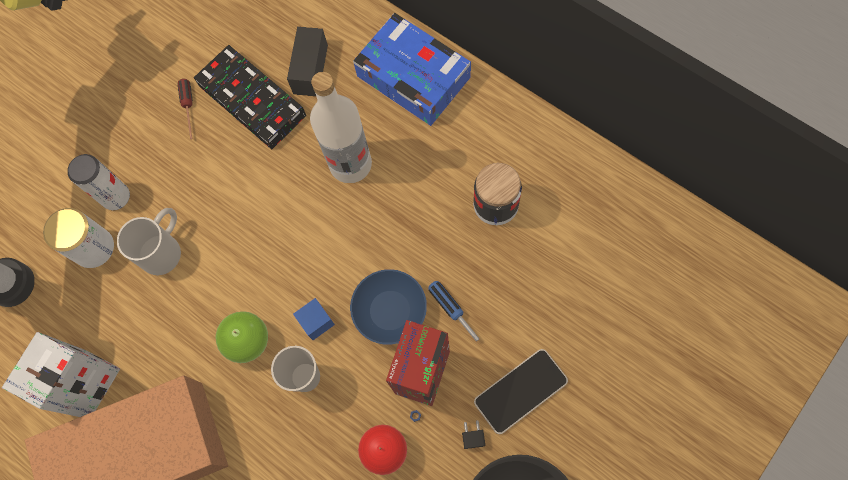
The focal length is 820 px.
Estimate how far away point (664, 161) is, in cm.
139.1
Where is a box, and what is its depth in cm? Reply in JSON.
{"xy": [60, 377], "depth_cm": 119.3}
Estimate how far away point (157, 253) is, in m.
1.33
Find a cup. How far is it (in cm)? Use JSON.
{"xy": [295, 369], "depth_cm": 134.1}
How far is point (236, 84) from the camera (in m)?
1.47
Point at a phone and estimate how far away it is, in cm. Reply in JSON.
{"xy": [520, 391], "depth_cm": 130.9}
